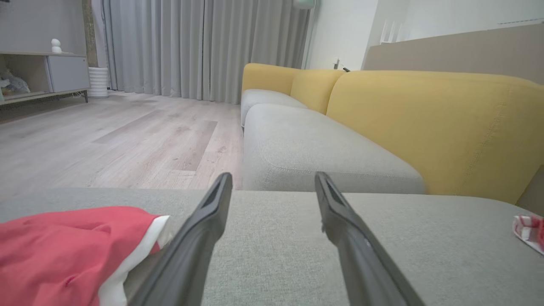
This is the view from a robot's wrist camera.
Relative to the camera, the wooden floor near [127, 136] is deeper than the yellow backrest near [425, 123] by 751 millimeters.
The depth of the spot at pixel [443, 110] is 675 millimeters.
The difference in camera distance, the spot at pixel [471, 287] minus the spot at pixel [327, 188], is 122 millimeters.
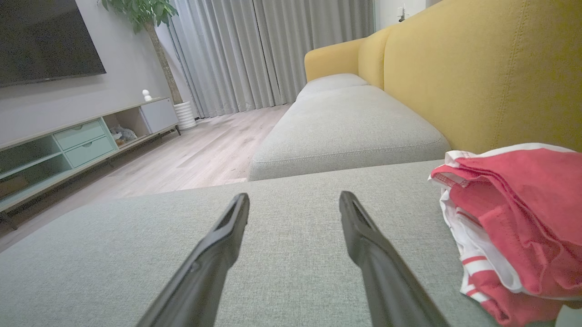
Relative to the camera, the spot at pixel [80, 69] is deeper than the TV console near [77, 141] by 266 millimeters.
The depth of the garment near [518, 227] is 144 millimeters.
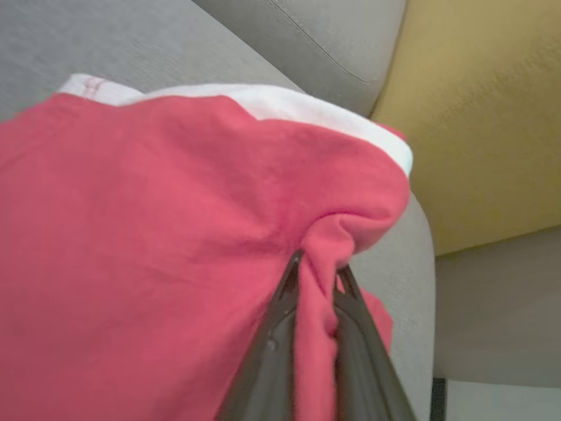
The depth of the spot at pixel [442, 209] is 445 millimeters.
